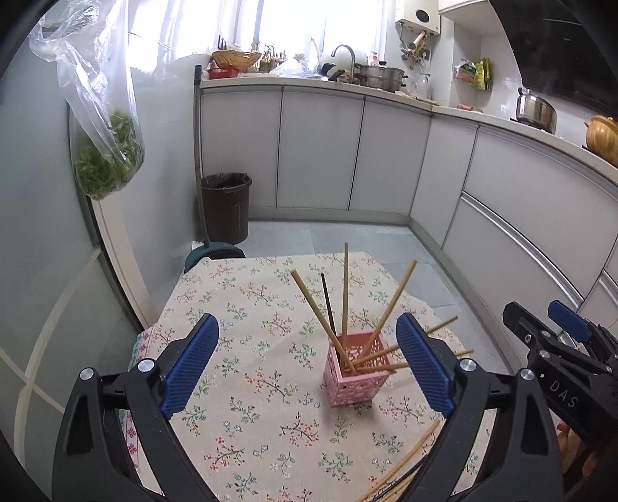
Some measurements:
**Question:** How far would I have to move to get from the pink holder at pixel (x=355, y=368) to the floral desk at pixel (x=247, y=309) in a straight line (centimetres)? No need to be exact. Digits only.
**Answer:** 24

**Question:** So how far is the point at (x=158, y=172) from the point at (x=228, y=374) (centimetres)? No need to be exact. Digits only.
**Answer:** 68

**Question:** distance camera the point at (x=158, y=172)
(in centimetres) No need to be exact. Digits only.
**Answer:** 65

